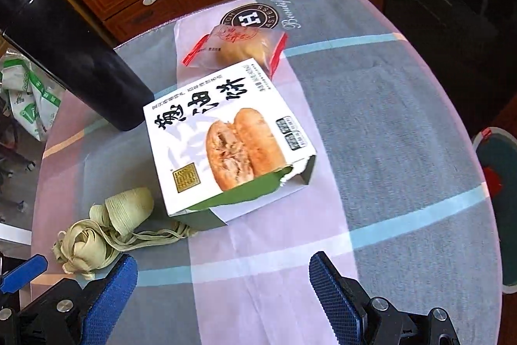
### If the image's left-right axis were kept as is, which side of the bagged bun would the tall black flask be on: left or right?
Left.

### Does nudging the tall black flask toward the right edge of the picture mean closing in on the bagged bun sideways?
Yes.

